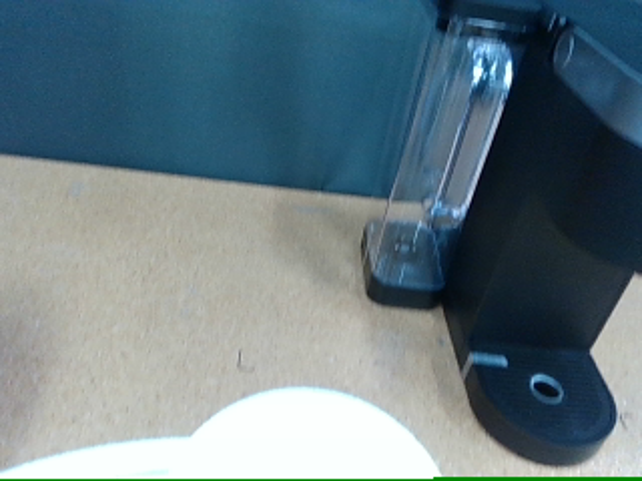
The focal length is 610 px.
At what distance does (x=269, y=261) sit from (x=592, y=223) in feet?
1.13

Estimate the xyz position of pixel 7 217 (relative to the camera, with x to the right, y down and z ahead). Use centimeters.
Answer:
(-33.2, -2.3, 63.4)

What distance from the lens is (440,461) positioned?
1.566 ft

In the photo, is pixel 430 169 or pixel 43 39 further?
pixel 43 39

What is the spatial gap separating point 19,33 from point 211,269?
33.5 cm

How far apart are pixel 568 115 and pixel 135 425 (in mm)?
379

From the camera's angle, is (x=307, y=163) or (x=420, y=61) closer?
(x=420, y=61)

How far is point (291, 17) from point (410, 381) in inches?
16.16

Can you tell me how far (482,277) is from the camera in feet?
1.75

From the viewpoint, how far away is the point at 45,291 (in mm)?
557

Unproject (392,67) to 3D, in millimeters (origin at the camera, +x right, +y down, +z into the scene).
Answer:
(71, -201, 714)

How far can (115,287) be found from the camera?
1.889 ft

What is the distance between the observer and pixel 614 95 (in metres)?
0.36

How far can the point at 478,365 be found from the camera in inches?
20.90

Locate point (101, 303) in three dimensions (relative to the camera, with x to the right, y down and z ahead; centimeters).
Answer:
(-20.7, 5.7, 55.6)

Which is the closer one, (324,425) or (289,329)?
(324,425)

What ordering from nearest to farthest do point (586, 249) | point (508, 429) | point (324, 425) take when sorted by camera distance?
point (324, 425) → point (586, 249) → point (508, 429)

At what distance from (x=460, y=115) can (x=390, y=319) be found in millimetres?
225

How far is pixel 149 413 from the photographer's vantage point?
18.49 inches

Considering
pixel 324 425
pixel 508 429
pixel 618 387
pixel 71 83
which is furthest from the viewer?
pixel 71 83

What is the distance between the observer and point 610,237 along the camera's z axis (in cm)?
38.5

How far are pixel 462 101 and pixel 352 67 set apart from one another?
0.28 m

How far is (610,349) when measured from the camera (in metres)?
0.63
